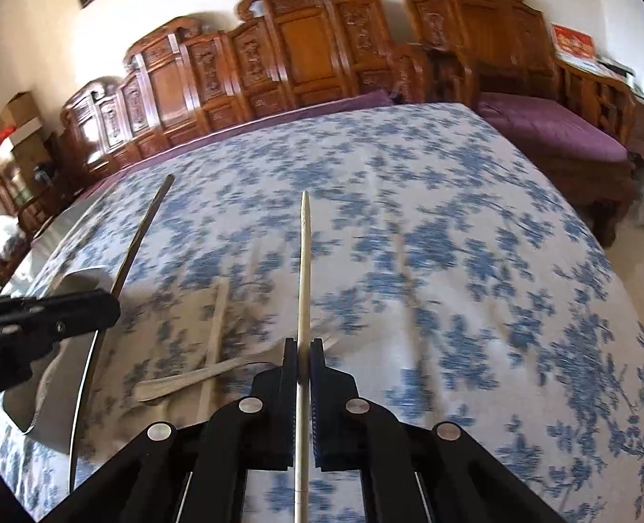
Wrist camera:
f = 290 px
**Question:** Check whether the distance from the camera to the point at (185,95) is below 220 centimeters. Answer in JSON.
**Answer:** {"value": true}

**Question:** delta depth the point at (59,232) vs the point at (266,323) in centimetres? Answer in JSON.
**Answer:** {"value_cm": 39.1}

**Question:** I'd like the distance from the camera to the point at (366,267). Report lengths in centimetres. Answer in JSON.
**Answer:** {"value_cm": 24.9}

